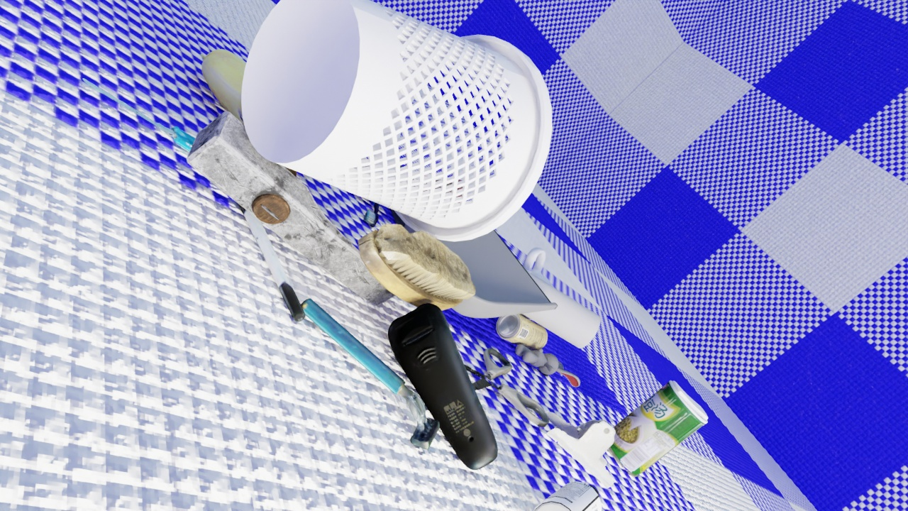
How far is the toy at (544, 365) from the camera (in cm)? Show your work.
Edge pixels: (517, 344), (580, 385)
True size across the view: about 10.0 cm
Size in the image = sqrt((580 - 517)^2 + (385 - 344)^2) = 75 px
Focal length: about 650 px
Distance = focal length * true size / size in the image = 650 * 10.0 / 75 = 86.7 cm
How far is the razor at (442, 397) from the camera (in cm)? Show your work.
Edge pixels: (409, 312), (476, 469)
True size across the view: about 14.4 cm
Size in the image = sqrt((476 - 409)^2 + (469 - 312)^2) = 171 px
Distance = focal length * true size / size in the image = 650 * 14.4 / 171 = 54.7 cm
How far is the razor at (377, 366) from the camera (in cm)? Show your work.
Edge pixels: (309, 298), (431, 443)
True size across the view: about 14.4 cm
Size in the image = sqrt((431 - 309)^2 + (443 - 298)^2) = 189 px
Distance = focal length * true size / size in the image = 650 * 14.4 / 189 = 49.5 cm
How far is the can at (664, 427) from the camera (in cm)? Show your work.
Edge pixels: (617, 458), (691, 398)
True size across the view: about 12.5 cm
Size in the image = sqrt((691 - 617)^2 + (458 - 398)^2) = 95 px
Distance = focal length * true size / size in the image = 650 * 12.5 / 95 = 85.5 cm
